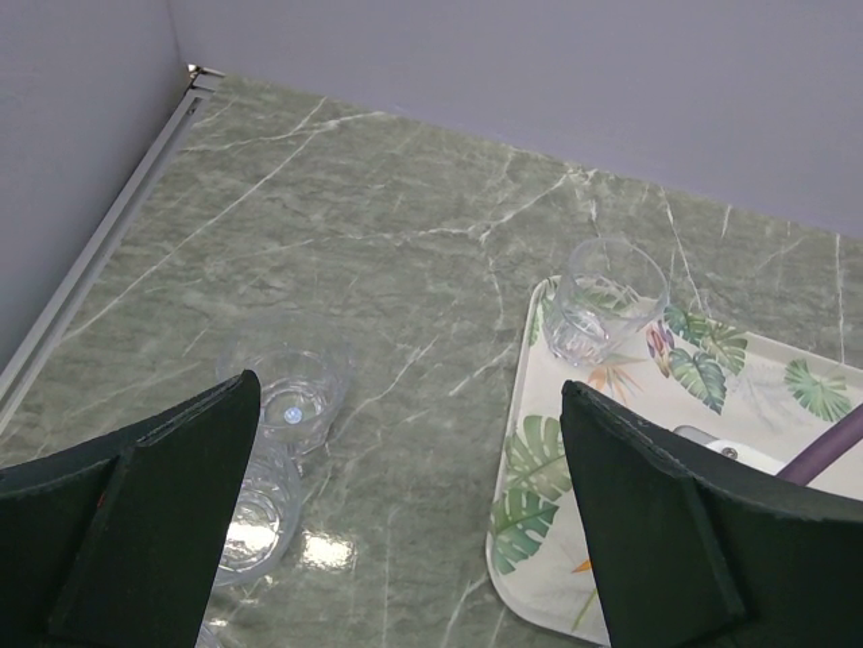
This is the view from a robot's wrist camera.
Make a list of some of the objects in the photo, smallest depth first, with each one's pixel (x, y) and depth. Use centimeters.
clear drinking glass: [269, 505], 37.2 cm
clear drinking glass: [302, 363], 43.3 cm
white leaf-patterned tray: [771, 397], 49.8 cm
clear drinking glass: [608, 289], 50.8 cm

